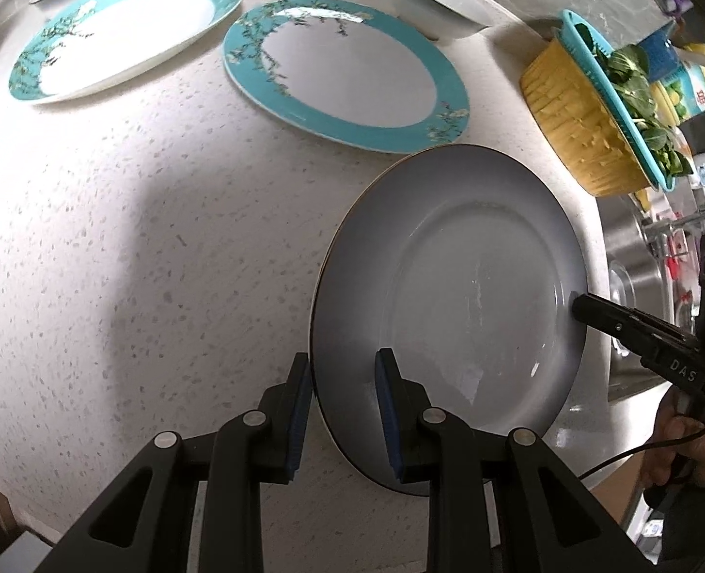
Given the spot at (x=150, y=377) and the spot at (x=382, y=523), return the one closer to the camera.
A. the spot at (x=150, y=377)
B. the spot at (x=382, y=523)
A.
How far off is the speckled countertop at (x=135, y=263) from the grey plate at (x=450, y=283)?
A. 10.3 centimeters
B. 16.1 centimeters
B.
Please report the distance between the lens and the spot at (x=146, y=379).
A. 11.4 centimeters
B. 8.0 centimeters
A.
From this vantage point, how far off is the speckled countertop at (x=135, y=263)?
A. 6.8 centimeters
B. 37.4 centimeters
C. 12.0 centimeters
D. 21.2 centimeters
C.
How far from the camera would you say the grey plate at (x=450, y=283) is?
A. 6.7 centimeters
B. 14.9 centimeters
C. 10.0 centimeters
D. 4.5 centimeters
B.
